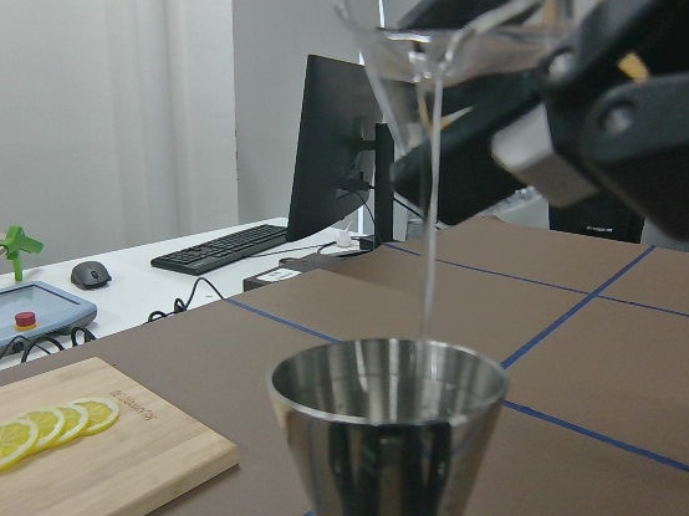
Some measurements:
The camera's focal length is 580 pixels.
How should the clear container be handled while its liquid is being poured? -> Hold it firmly and tilt it slowly so the stream stays over the opening of the metal cup.
How far is it from the point at (388, 434) over to the thin stream at (429, 221), in cm? -> 6.9
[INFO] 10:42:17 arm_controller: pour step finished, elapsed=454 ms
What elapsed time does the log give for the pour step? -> 454 ms
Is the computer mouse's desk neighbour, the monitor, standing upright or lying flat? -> Standing upright
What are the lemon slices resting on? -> The lemon slices are on a wooden cutting board.
